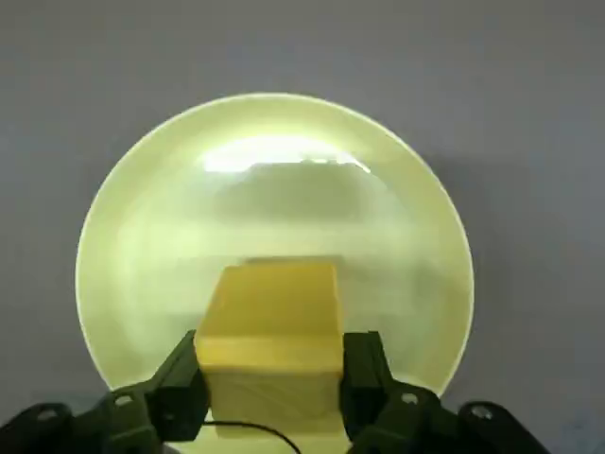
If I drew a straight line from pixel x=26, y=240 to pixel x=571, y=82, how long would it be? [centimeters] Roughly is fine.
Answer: Roughly 28 cm.
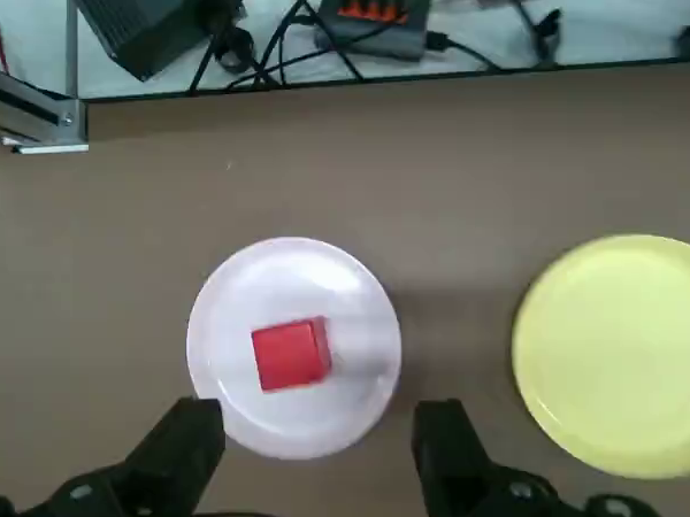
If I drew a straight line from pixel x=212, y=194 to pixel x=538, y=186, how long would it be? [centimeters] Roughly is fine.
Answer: Roughly 28 cm.
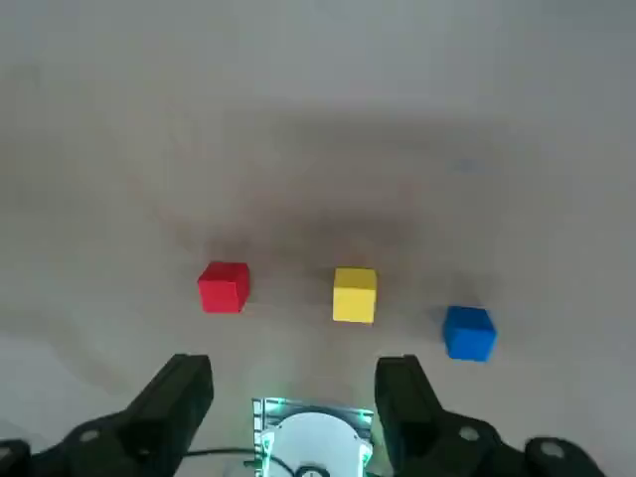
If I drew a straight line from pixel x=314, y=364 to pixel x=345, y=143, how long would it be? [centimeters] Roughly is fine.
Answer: Roughly 33 cm.
